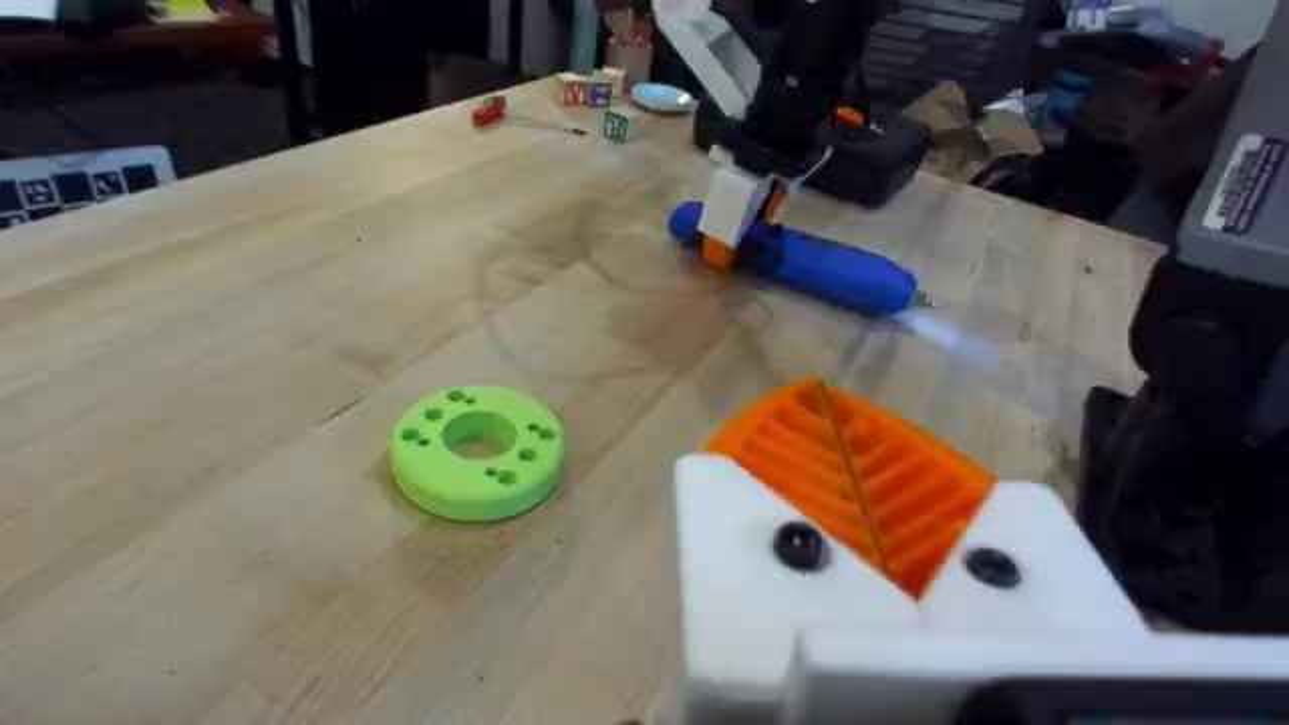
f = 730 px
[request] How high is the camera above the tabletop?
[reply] approx. 11.1 inches
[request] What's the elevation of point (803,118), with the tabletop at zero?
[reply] approx. 5.4 inches
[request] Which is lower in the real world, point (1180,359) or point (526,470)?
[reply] point (526,470)
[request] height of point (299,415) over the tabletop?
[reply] approx. 0.0 inches
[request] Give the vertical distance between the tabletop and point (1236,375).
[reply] approx. 4.7 inches
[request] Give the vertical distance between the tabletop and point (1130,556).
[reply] approx. 0.6 inches
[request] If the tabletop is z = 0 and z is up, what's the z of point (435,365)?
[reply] approx. 0.0 inches
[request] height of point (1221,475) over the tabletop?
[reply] approx. 2.2 inches
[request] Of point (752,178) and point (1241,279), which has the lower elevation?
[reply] point (752,178)
